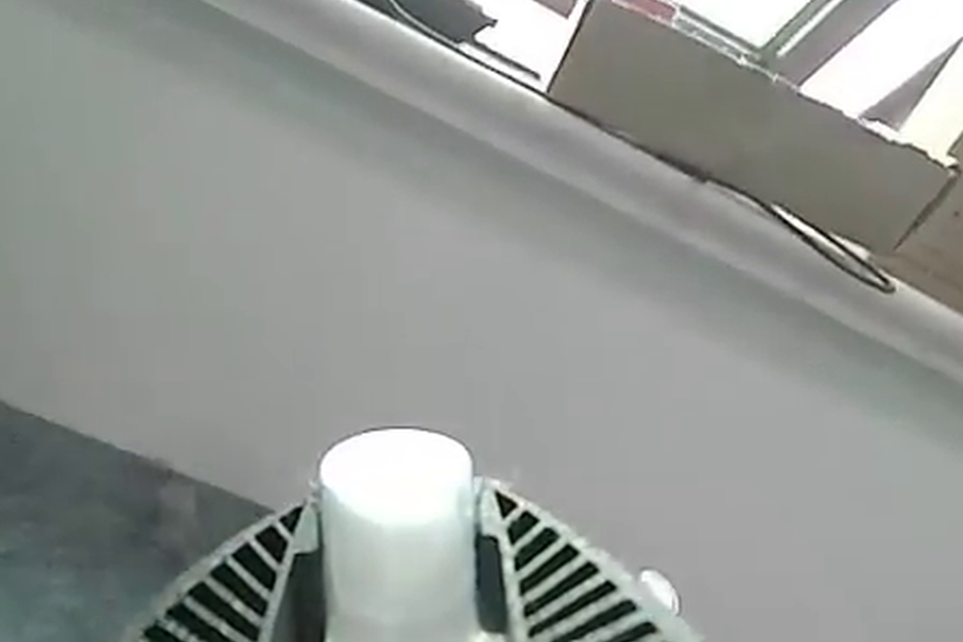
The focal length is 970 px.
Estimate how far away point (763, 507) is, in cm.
55.1
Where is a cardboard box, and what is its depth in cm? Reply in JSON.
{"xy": [647, 80], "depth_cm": 40.8}
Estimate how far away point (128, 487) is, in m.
0.519
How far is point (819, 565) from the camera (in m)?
0.568
